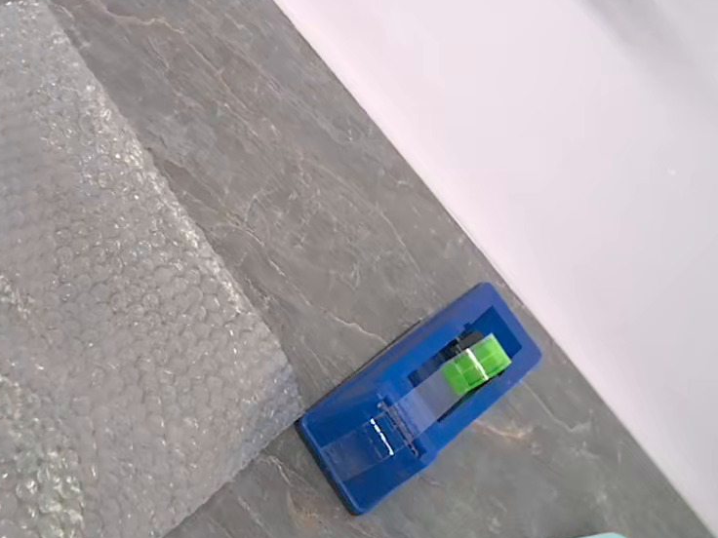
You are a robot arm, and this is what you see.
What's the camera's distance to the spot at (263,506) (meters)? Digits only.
0.348
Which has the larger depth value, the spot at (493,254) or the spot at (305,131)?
spot at (493,254)
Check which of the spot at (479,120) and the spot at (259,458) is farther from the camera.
spot at (479,120)
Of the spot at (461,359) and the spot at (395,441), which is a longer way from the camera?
spot at (461,359)
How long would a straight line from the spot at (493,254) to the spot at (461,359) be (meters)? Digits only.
0.230
